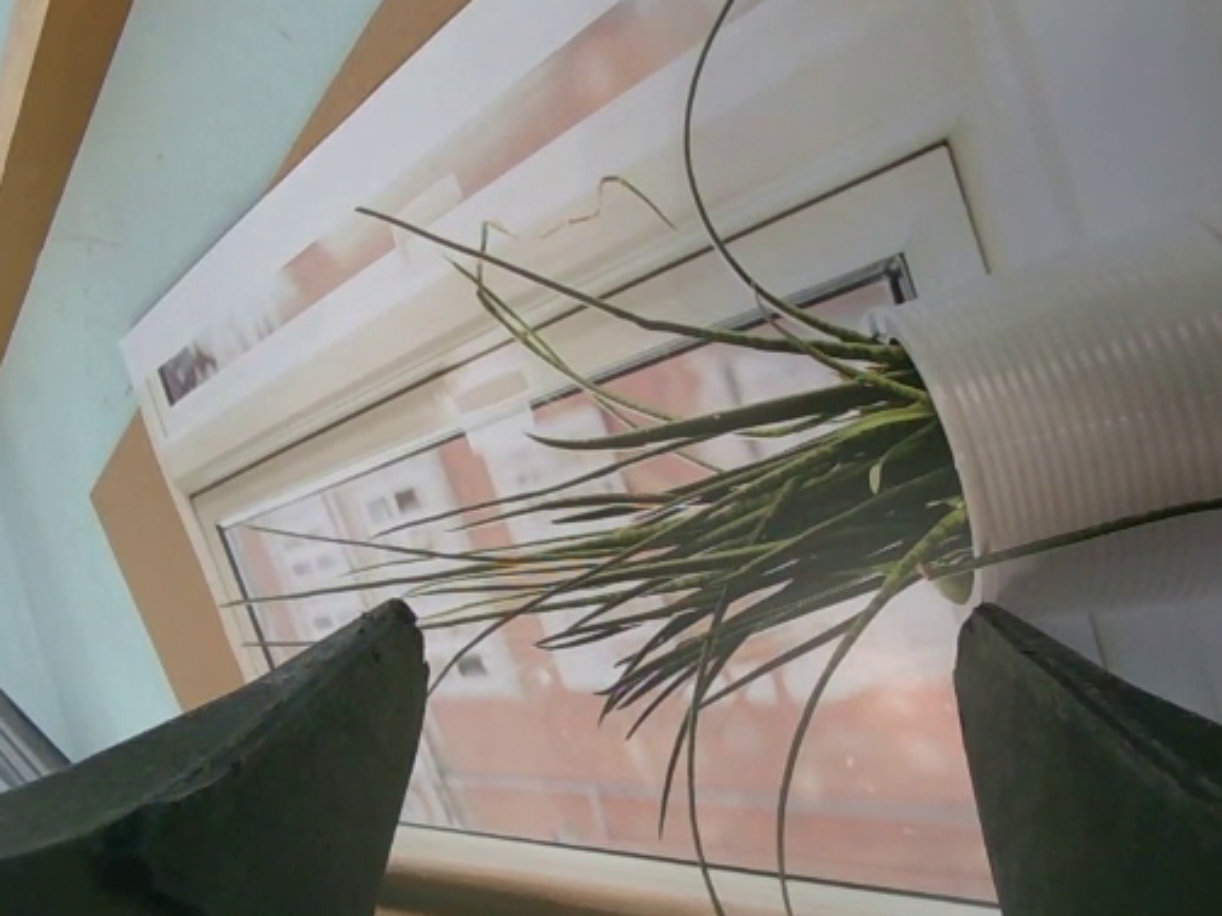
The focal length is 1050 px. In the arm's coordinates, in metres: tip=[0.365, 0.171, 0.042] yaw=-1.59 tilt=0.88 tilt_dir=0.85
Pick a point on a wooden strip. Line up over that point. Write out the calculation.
Wooden strip: at (37, 156)
Going straight down, the gripper lands at: (818, 557)
Error right in the picture ≈ -0.292 m
Error up in the picture ≈ 0.052 m
Picture right, in the arm's axes = (cos(yaw), sin(yaw)) = (cos(-1.59), sin(-1.59)) = (-0.019, -1.000)
Picture up, in the arm's axes = (-sin(yaw), cos(yaw)) = (1.000, -0.019)
Move = error right × picture right + error up × picture up = -0.292 × (-0.019, -1.000) + 0.052 × (1.000, -0.019) = (0.058, 0.291) m
New position = tip + move = (0.365, 0.171) + (0.058, 0.291) = (0.423, 0.462) m
Length of the move = √(0.058² + 0.291²) = 0.297 m
Lined up before moving (within 0.02 m)? 0.297 ≥ 0.02, so no
